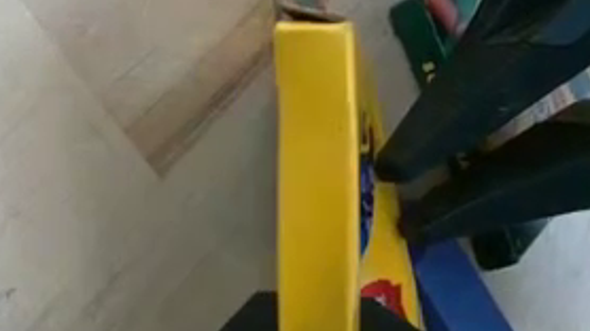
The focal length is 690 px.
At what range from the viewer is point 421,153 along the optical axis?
14.4cm

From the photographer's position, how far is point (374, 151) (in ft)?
0.476

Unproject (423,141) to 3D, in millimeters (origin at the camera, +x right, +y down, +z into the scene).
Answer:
(26, -5, 144)

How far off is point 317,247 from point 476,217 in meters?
0.069

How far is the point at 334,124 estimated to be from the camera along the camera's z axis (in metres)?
0.088

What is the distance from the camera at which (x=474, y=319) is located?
0.161m

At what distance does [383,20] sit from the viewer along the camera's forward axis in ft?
0.522

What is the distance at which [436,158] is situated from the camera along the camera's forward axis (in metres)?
0.145

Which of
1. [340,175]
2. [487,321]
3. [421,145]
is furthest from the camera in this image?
[487,321]

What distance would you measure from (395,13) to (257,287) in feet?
0.250

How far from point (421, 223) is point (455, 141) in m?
0.019

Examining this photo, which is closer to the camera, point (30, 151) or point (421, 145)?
point (30, 151)

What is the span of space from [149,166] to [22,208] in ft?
0.072

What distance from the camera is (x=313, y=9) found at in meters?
0.140

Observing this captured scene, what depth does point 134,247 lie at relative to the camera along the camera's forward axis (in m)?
0.102

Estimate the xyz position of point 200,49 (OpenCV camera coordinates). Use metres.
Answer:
(-0.016, -0.020, 0.117)

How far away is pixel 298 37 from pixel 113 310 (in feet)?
0.154

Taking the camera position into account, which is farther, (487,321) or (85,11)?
(487,321)

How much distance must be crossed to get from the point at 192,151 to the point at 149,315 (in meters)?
0.028

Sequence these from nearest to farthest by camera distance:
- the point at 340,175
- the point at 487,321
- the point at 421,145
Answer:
the point at 340,175 < the point at 421,145 < the point at 487,321

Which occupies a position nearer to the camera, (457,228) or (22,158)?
(22,158)

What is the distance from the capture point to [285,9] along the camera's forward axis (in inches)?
5.30

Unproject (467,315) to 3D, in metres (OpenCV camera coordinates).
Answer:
(0.039, 0.035, 0.159)
